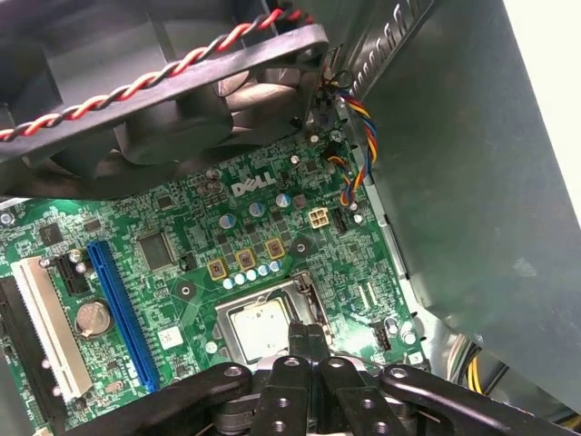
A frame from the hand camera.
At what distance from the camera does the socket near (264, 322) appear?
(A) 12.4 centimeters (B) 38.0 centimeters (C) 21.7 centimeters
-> (C)
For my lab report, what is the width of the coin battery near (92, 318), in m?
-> 0.022 meters
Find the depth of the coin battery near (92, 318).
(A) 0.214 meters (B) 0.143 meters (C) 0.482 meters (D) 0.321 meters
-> (A)
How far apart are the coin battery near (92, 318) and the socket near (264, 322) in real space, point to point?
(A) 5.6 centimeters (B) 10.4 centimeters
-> (B)
